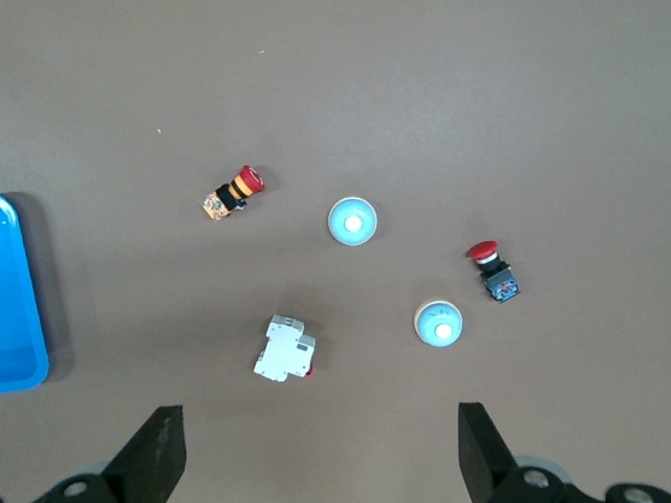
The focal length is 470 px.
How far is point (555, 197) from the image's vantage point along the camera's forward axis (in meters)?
0.61

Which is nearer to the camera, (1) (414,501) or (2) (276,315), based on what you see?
(2) (276,315)

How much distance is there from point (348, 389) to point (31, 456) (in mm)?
465

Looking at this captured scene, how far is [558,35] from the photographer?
1.892ft

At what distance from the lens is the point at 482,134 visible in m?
0.60

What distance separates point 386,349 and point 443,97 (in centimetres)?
34.6

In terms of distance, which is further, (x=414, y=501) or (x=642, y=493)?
(x=414, y=501)

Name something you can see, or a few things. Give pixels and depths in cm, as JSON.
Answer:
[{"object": "white breaker", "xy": [285, 350], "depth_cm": 61.5}, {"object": "blue tray", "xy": [31, 315], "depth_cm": 61.5}]

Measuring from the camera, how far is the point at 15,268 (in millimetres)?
638

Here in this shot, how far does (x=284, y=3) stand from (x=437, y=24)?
195mm

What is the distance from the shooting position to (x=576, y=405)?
0.66 m

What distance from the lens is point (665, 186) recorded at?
604mm

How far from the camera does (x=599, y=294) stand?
0.63 metres

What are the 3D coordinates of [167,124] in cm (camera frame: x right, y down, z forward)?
(-21.7, -16.4, 60.6)

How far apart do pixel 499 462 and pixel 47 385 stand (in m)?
0.72

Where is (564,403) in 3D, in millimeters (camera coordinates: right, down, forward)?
(327, 218, 657)

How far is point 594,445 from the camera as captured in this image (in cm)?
66.6

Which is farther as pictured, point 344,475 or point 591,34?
point 344,475
